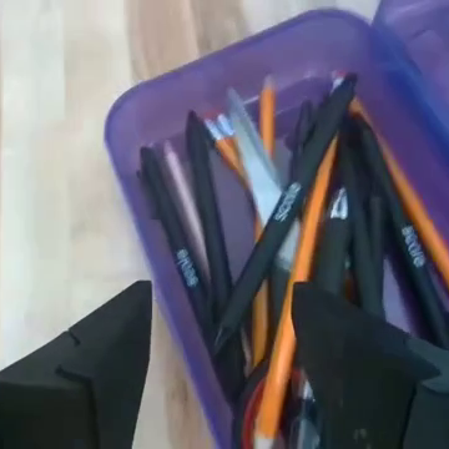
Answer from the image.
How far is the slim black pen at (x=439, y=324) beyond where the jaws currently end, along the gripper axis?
5.2 centimeters or so.
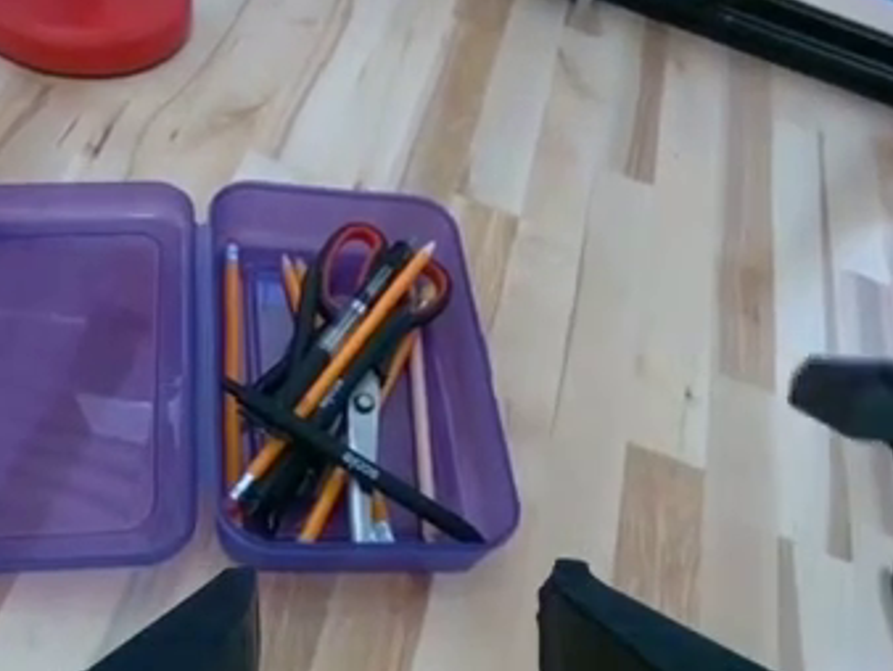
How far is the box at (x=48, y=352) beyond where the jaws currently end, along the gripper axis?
32.2 centimeters or so.
